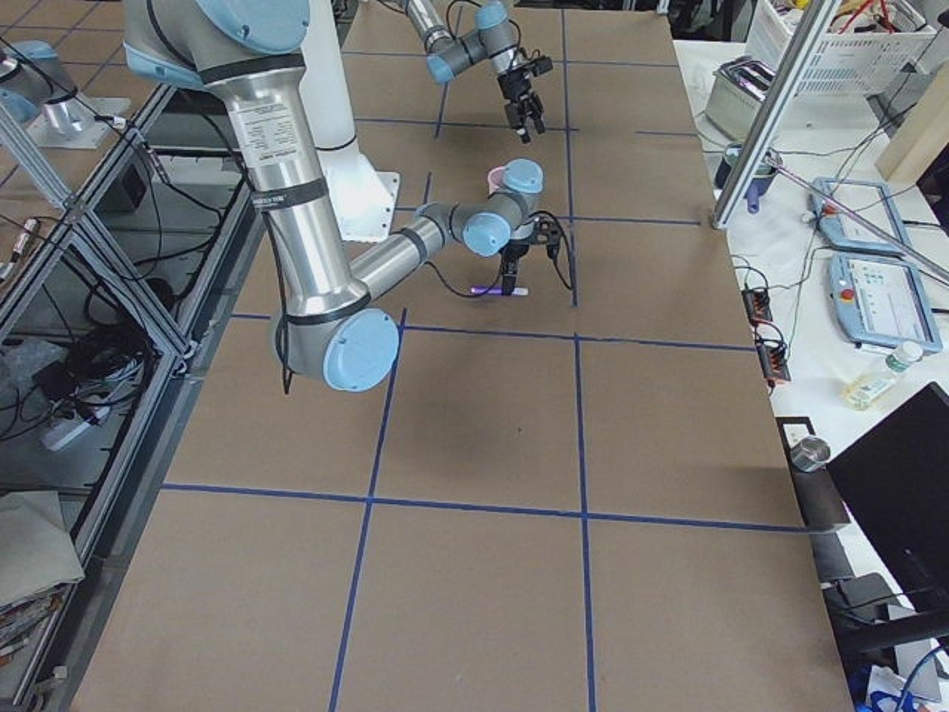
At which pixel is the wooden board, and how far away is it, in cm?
(921, 134), 159.4 cm
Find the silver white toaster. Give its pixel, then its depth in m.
(740, 86), 1.765 m
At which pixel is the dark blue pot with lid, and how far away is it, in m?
(762, 184), 1.648 m
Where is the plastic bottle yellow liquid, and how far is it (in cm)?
(863, 389), 120.7 cm
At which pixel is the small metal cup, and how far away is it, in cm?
(810, 454), 108.9 cm
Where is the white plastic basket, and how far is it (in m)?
(868, 46), 1.844 m
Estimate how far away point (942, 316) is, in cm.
140.7
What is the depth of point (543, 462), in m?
1.068
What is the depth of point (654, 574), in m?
0.950
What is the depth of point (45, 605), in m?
1.544
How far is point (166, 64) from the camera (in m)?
0.636
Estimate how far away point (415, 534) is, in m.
0.988
